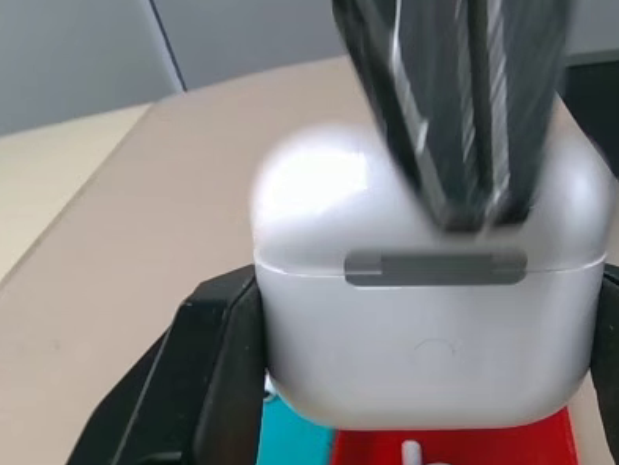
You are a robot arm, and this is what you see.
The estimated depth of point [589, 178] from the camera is 3 inches.
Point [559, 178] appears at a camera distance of 3 inches.
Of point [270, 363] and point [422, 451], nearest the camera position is point [270, 363].
